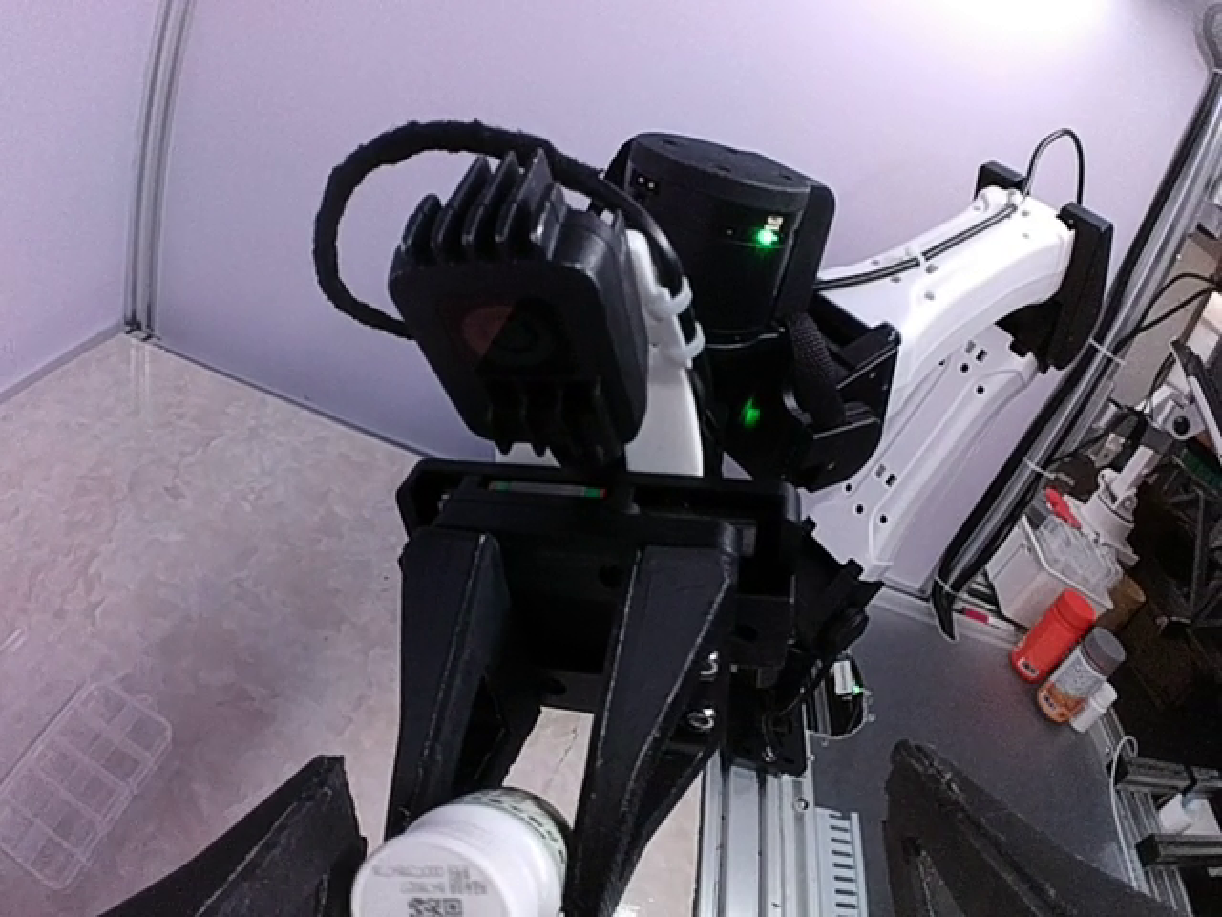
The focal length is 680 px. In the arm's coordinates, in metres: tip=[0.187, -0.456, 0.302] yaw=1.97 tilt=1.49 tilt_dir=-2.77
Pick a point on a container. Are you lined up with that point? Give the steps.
Container: pixel (485, 854)
Going straight down, the gripper lands at: (599, 824)
Error right in the image ≈ -0.019 m
Error up in the image ≈ -0.015 m
Image right, in the arm's axes = (cos(yaw), sin(yaw)) = (cos(1.97), sin(1.97)) = (-0.389, 0.921)
Image up, in the arm's axes = (-sin(yaw), cos(yaw)) = (-0.921, -0.389)
Move = error right × image right + error up × image up = -0.019 × (-0.389, 0.921) + (-0.015) × (-0.921, -0.389) = (0.021, -0.012) m
Target = tip + move = (0.187, -0.456) + (0.021, -0.012) = (0.208, -0.468) m
Distance to move = √(0.021² + (-0.012)²) = 0.024 m
Lined up (within 0.02 m)? 0.024 ≥ 0.02, so no
